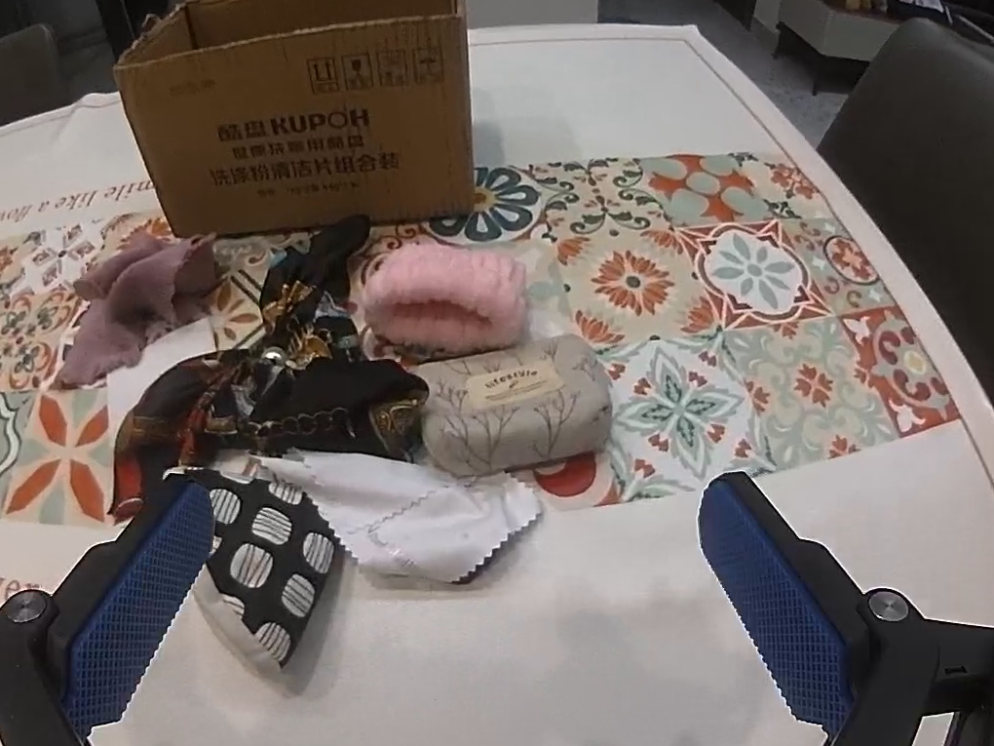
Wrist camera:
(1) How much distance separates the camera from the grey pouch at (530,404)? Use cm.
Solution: 29.1cm
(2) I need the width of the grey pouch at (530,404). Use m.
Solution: 0.094m
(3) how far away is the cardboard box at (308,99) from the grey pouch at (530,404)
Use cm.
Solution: 22.4cm
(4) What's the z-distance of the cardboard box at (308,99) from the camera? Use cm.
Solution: 34.9cm
